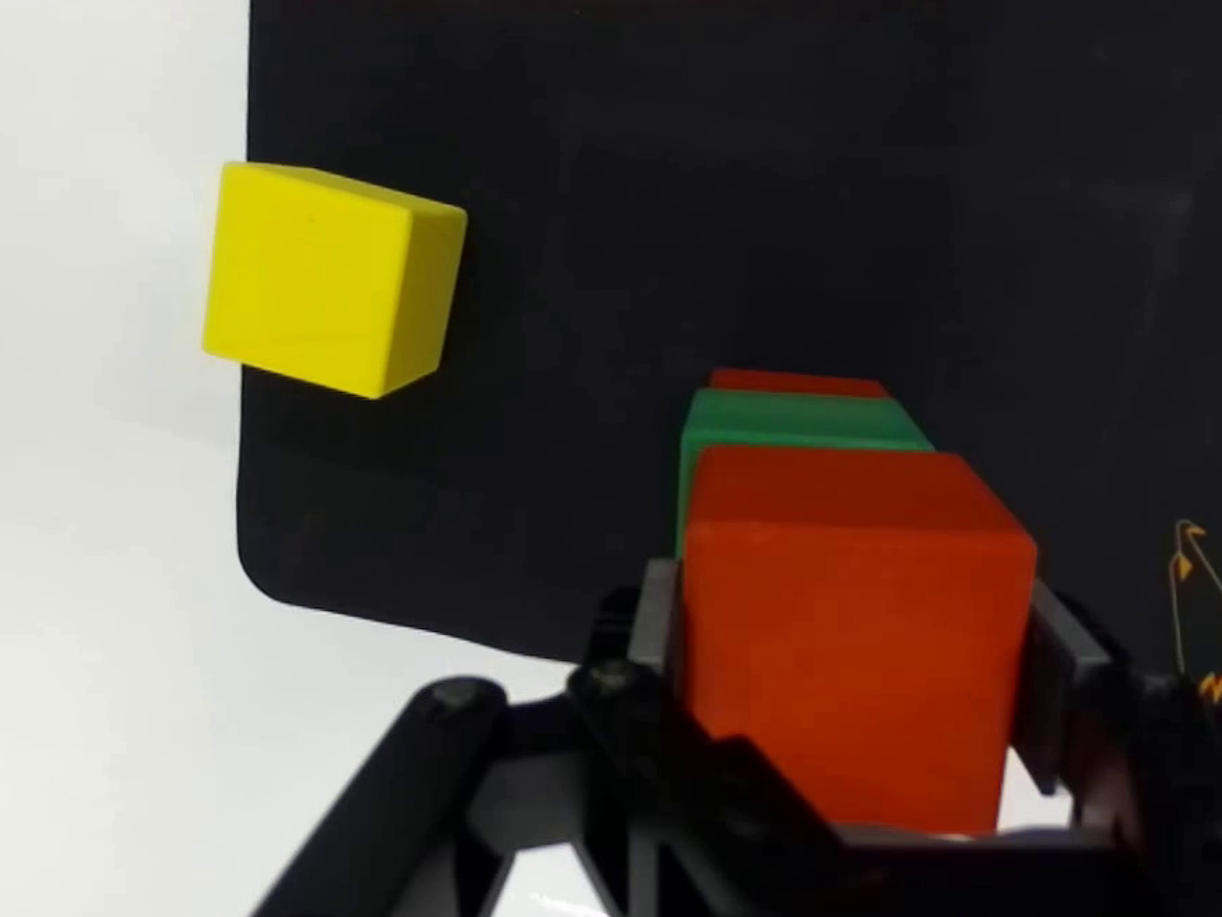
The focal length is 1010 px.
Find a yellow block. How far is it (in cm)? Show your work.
Location: (335, 248)
Endpoints: (215, 257), (450, 306)
Apparent span = sqrt((450 - 215)^2 + (306 - 257)^2) = 240 px
Real span ≈ 6.3 cm
Depth = focal length * real span / apparent span = 1010 * 6.3 / 240 = 26.5 cm
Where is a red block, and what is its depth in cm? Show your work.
Location: (860, 553)
Endpoints: (686, 616), (1019, 652)
Apparent span = sqrt((1019 - 686)^2 + (652 - 616)^2) = 335 px
Real span ≈ 5.0 cm
Depth = focal length * real span / apparent span = 1010 * 5.0 / 335 = 15.1 cm
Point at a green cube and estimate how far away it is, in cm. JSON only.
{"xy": [736, 418], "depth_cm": 22.0}
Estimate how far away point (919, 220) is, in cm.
28.4
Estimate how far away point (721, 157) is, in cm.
28.4
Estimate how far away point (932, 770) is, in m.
0.158
